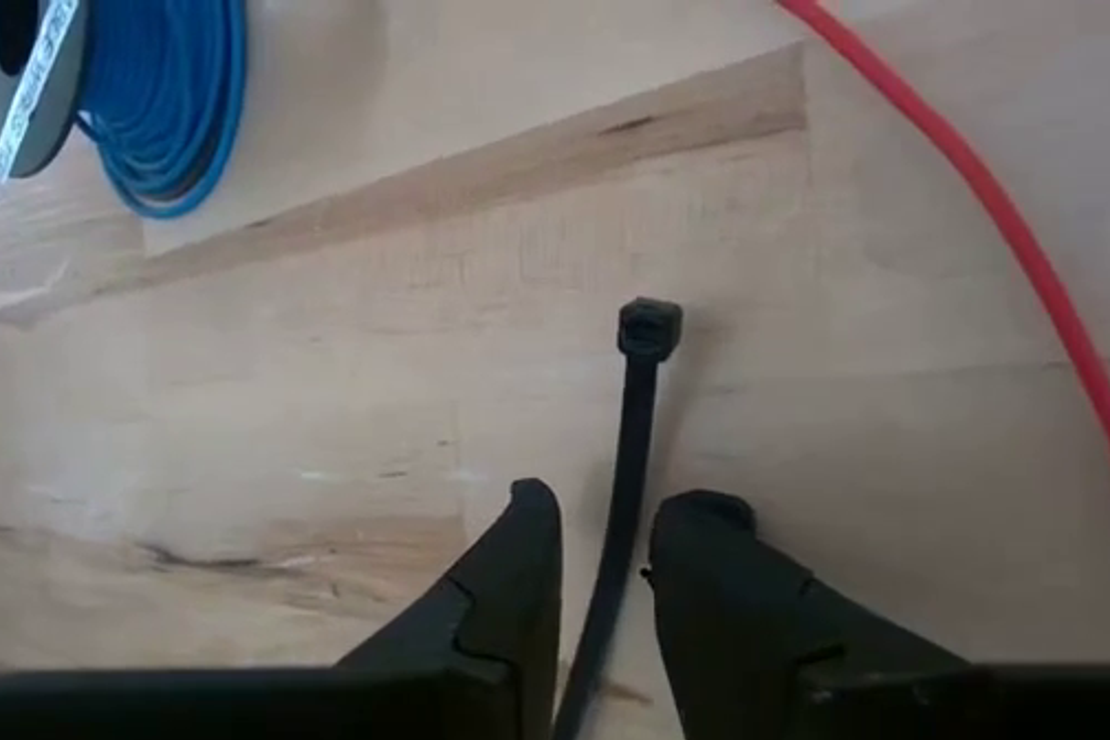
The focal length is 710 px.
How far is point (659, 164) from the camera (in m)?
0.099
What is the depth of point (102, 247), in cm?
19.4
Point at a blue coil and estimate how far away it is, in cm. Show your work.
Position in the image: (164, 86)
Endpoints: (80, 109), (241, 109)
Span in the image = 241 - 80 = 161 px
Real span ≈ 3.3 cm
Distance from the camera = focal length · real span / span in the image = 710 · 3.3 / 161 = 14.6 cm
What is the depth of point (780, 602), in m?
0.068
